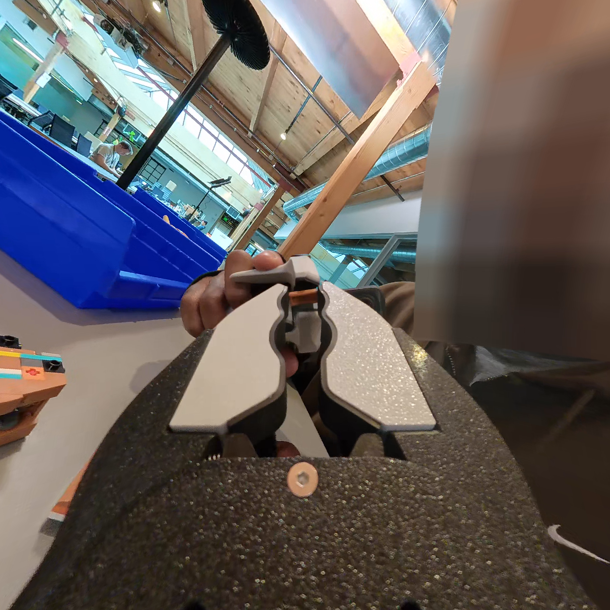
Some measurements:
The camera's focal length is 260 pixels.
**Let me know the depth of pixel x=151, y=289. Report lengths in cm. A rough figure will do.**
29cm

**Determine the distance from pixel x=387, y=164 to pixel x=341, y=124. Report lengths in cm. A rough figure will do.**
155cm

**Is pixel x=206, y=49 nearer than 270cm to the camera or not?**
no

